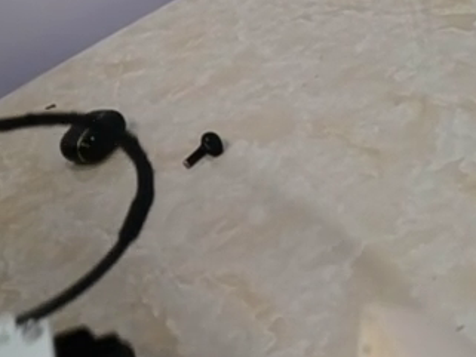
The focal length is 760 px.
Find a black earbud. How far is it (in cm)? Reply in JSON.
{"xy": [85, 145], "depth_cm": 57.4}
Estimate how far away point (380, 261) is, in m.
0.402
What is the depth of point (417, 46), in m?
0.561
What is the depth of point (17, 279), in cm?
50.0
